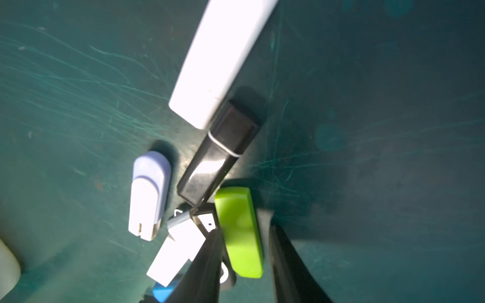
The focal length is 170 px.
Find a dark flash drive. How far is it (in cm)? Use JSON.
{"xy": [231, 134], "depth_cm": 7.5}
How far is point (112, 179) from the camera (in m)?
0.110
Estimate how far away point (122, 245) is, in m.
0.133
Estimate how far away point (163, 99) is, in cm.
8.4
